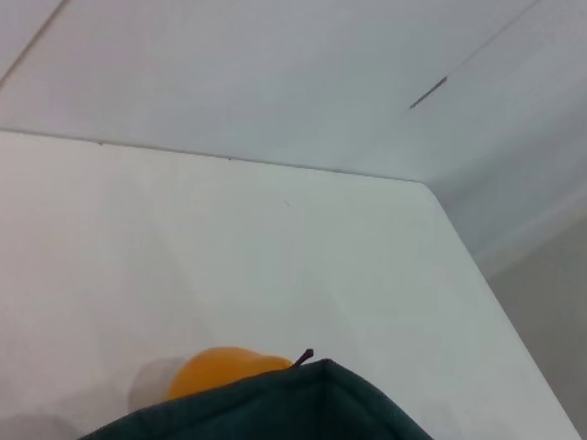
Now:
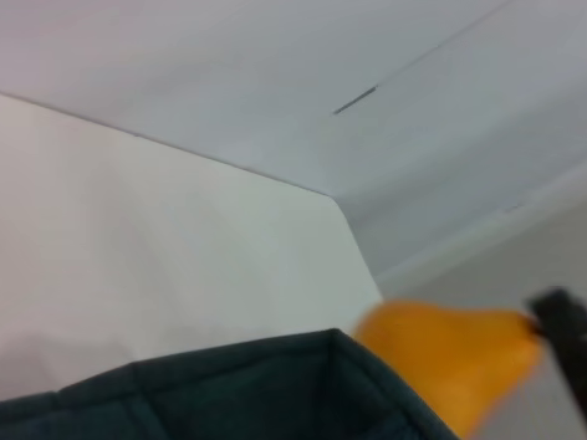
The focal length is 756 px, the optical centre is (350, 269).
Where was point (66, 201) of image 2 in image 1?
[174, 229]
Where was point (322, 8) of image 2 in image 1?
[378, 20]
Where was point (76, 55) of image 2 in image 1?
[166, 101]
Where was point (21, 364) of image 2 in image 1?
[150, 376]
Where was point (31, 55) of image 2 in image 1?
[129, 108]
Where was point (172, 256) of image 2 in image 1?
[271, 264]
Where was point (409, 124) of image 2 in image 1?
[487, 105]
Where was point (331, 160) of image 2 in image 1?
[415, 150]
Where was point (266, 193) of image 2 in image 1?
[356, 190]
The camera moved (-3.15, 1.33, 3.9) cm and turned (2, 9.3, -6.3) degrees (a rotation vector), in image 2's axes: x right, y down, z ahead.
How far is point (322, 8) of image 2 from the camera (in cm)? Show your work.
Same point in image 1: (378, 20)
Lens distortion: small
With the camera's turn undone = (378, 20) rotated by (-2, -9.3, 6.3) degrees = (281, 46)
Shift in x = 281 - 322 = -41 px
Pixels from centre = 281 - 350 = -69 px
Depth = (focal length * move right - pixels from centre * move ahead) / shift = (756 * (-3.15) - (-69) * 3.9) / (-41) = (-2381.4 - (-269.1)) / (-41) = -2112.3 / (-41) = 51.5 cm
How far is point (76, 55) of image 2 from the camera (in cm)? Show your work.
Same point in image 1: (166, 101)
Lens distortion: small
With the camera's turn undone = (166, 101) rotated by (-2, -9.3, 6.3) degrees = (51, 93)
Shift in y = 93 - 55 = 38 px
Pixels from centre = 93 - 269 = -176 px
Depth = (focal length * move down - pixels from centre * move ahead) / shift = (756 * 1.33 - (-176) * 3.9) / 38 = (1005.48 - (-686.4)) / 38 = 1691.88 / 38 = 44.5 cm
